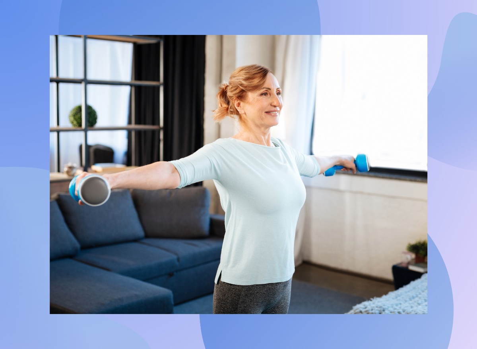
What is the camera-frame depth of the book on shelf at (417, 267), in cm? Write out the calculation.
Edges: (408, 268), (427, 267)
Actual size across the view ≈ 13.3 cm
Apparent size = √((427 - 408)² + (268 - 267)²) = 19 px
Focal length ≈ 530 px
Depth = focal length × actual size / apparent size = 530 × 13.3 / 19 = 371.0 cm
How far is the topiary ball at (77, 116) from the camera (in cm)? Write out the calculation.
Edges: (68, 115), (97, 115)
Actual size across the view ≈ 22.0 cm
Apparent size = 97 - 68 = 29 px
Depth = focal length × actual size / apparent size = 530 × 22.0 / 29 = 402.1 cm
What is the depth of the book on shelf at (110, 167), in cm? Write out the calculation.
Edges: (91, 168), (125, 165)
Actual size across the view ≈ 27.8 cm
Apparent size = √((125 - 91)² + (168 - 165)²) = 34 px
Depth = focal length × actual size / apparent size = 530 × 27.8 / 34 = 433.4 cm
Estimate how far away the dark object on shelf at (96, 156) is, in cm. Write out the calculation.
Edges: (79, 154), (114, 154)
Actual size across the view ≈ 32.9 cm
Apparent size = 114 - 79 = 35 px
Depth = focal length × actual size / apparent size = 530 × 32.9 / 35 = 498.2 cm
